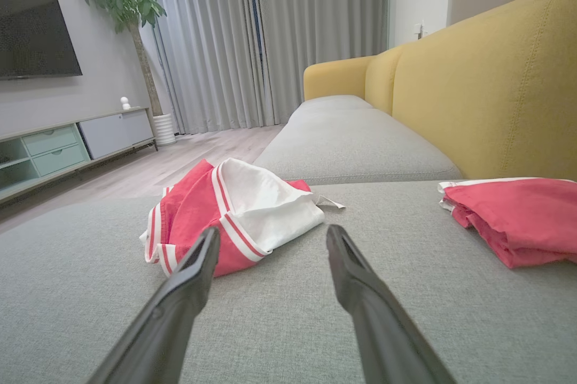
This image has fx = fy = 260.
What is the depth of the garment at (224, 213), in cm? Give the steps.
True span ≈ 17.5 cm
Endpoints: (149, 262), (280, 179)
Span in the image = √((280 − 149)² + (262 − 179)²) = 155 px
Depth = focal length × true span ÷ span in the image = 260 × 17.5 ÷ 155 = 29.4 cm
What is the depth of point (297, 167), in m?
0.69
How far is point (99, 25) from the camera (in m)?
2.72
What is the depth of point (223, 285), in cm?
26.2
